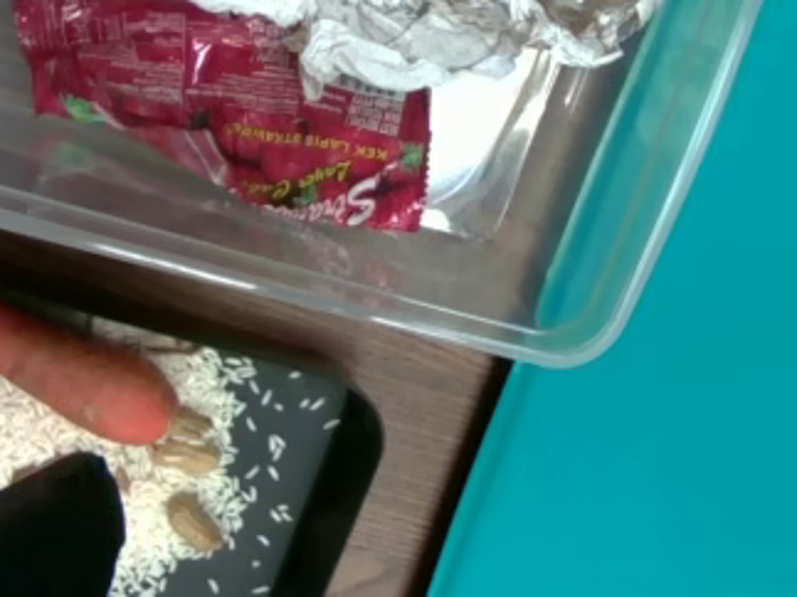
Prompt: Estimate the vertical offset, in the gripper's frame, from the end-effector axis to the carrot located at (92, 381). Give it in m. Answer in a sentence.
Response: Move 0.096 metres down.

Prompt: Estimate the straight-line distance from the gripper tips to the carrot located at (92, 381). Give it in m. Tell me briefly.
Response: roughly 0.222 metres

